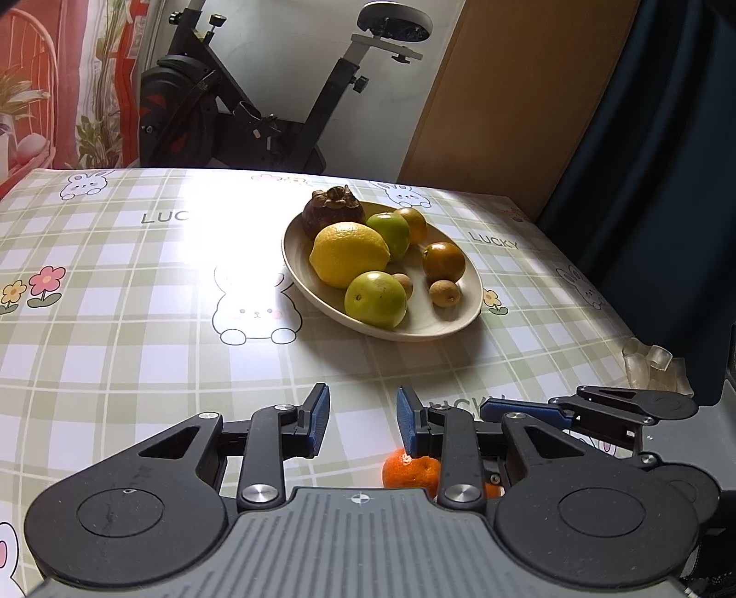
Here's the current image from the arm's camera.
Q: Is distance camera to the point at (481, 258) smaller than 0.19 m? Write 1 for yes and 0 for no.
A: 0
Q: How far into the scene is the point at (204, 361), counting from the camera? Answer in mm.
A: Approximately 211 mm.
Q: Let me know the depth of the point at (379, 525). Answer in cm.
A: Approximately 5.2 cm.
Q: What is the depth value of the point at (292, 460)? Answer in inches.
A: Approximately 7.2 in.
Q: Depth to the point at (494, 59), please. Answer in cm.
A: Approximately 45.2 cm.
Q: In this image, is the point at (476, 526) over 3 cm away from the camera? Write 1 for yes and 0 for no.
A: 1
